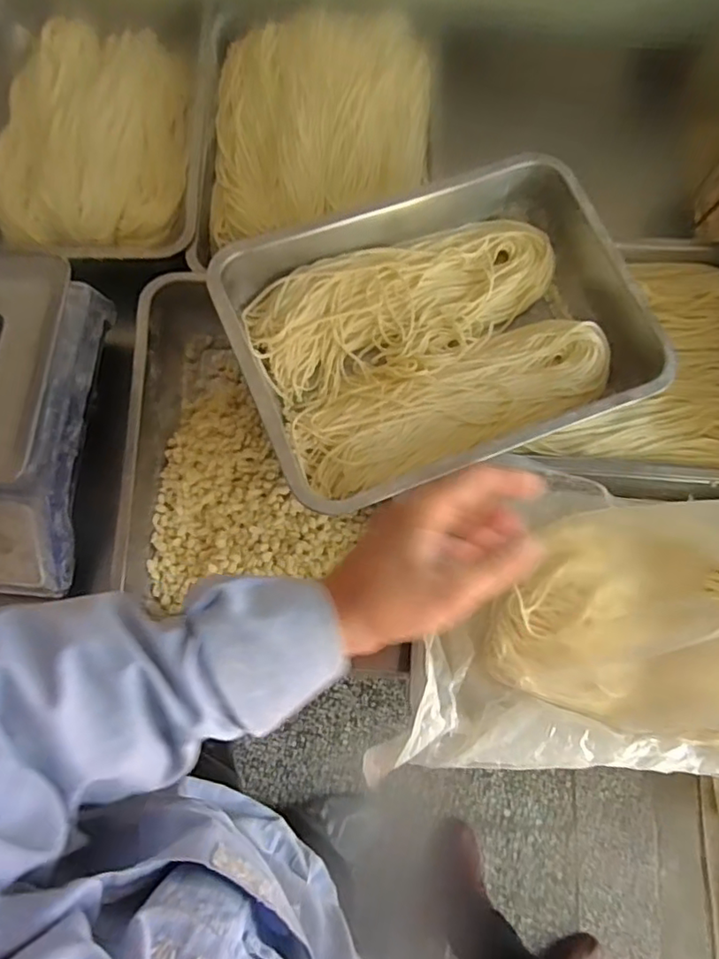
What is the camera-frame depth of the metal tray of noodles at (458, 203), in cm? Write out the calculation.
Opposite edges: (251, 395), (620, 254)
Physical size parallel to the image plane ≈ 39.2 cm
Apparent size = √((620 − 251)² + (395 − 254)²) = 395 px
Focal length ≈ 570 px
Depth = focal length × physical size / apparent size = 570 × 39.2 / 395 = 56.6 cm
